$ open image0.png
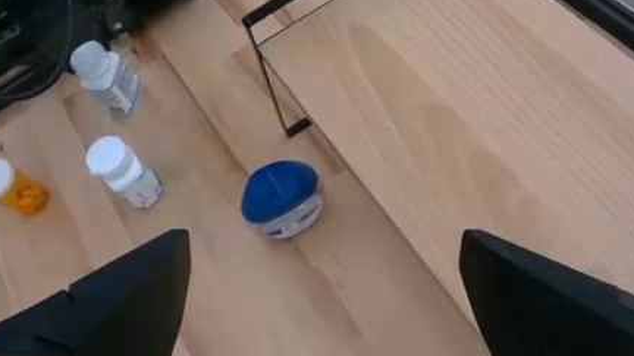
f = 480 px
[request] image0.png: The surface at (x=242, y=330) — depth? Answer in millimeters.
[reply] 436 millimeters
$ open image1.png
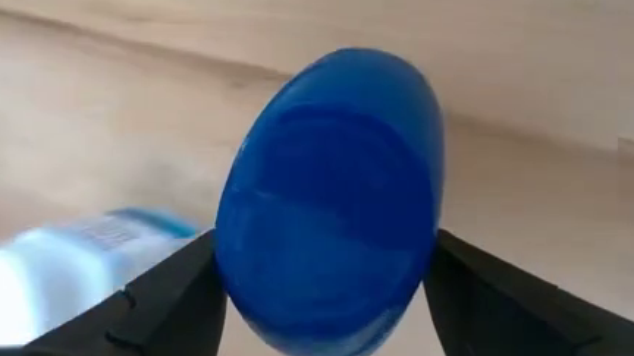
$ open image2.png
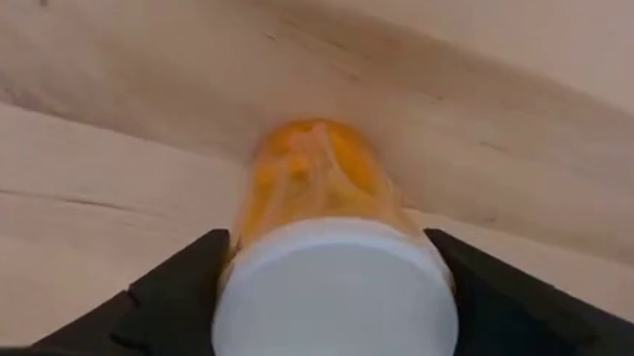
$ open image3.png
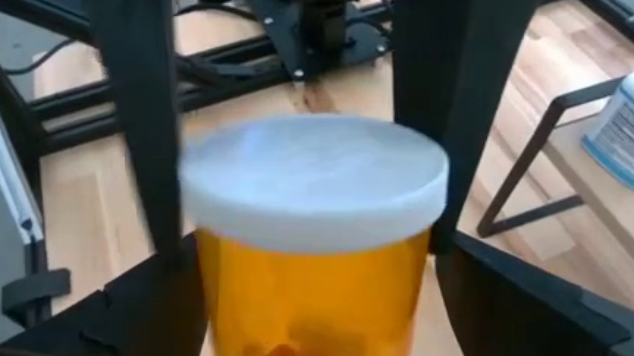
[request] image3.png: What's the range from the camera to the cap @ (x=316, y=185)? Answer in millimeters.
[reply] 73 millimeters
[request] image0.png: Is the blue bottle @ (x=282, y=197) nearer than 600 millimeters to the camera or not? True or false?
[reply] true
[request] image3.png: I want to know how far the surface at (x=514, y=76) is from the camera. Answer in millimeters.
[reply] 585 millimeters
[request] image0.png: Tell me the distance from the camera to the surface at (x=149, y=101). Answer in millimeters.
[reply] 549 millimeters
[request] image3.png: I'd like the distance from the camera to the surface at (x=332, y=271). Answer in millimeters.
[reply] 75 millimeters
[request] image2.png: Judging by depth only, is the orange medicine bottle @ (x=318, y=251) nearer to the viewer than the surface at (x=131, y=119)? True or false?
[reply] true
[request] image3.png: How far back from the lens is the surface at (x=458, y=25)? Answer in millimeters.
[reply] 89 millimeters
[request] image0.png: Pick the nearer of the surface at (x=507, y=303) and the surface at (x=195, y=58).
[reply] the surface at (x=507, y=303)
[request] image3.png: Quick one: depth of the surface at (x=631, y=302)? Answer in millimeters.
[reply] 425 millimeters
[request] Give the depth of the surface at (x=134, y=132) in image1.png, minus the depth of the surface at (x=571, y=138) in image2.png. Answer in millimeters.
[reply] 79 millimeters
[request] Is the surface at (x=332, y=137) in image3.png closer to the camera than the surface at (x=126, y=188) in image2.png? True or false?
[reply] true
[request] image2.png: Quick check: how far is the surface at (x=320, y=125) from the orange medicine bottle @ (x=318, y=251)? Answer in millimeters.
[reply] 60 millimeters
